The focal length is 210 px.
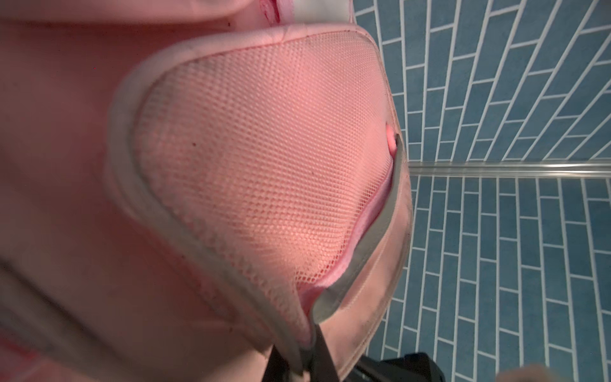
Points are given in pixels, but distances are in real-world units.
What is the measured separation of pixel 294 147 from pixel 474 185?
2.608 ft

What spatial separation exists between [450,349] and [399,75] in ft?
2.13

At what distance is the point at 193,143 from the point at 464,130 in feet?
2.33

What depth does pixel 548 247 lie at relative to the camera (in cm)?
54.3

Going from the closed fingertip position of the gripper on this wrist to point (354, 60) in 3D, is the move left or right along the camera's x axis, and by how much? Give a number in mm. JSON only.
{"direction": "right", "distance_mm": 39}

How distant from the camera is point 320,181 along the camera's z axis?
104mm

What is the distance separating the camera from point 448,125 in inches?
22.24

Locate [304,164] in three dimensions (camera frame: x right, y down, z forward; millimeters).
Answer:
(3, -18, 96)

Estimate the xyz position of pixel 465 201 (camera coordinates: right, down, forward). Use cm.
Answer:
(51.8, -1.8, 65.8)

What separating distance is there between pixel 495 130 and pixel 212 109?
2.372ft

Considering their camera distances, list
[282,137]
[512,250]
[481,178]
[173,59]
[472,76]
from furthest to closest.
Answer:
[481,178] → [512,250] → [472,76] → [282,137] → [173,59]

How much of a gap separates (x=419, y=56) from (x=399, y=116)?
163mm

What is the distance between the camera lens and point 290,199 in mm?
90

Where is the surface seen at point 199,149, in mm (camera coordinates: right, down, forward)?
(-29, -16, 63)

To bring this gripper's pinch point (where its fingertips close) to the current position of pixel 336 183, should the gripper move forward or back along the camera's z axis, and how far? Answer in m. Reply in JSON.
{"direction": "forward", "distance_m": 0.022}

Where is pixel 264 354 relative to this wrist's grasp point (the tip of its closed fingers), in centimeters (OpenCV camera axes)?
(-1.6, 1.8, 1.4)

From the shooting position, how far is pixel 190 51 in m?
0.06

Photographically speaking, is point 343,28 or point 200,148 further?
point 343,28

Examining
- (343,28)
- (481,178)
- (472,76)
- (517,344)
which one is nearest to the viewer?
(343,28)

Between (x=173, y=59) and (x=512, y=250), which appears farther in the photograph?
(x=512, y=250)

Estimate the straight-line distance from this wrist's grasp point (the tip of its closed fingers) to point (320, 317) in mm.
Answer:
14

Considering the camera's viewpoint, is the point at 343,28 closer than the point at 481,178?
Yes

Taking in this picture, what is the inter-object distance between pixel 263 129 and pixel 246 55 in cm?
2.3

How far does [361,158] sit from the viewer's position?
5.55 inches

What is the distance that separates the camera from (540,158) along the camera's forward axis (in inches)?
22.83

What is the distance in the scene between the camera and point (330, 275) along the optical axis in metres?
0.11

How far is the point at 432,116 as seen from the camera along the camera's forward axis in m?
0.55
